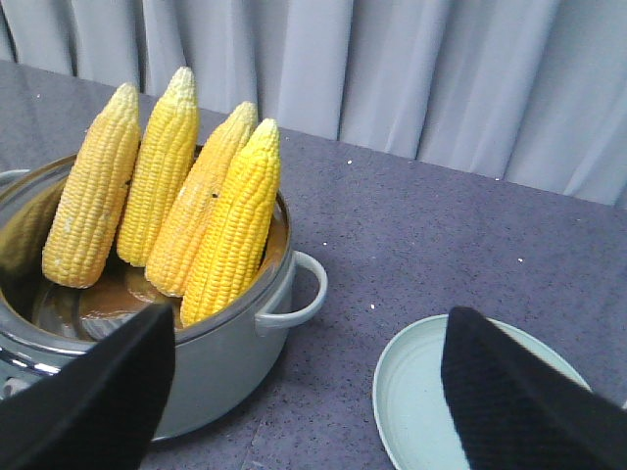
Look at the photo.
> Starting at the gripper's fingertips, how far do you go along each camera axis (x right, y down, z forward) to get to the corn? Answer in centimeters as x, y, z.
[-12.5, -9.8, 30.1]
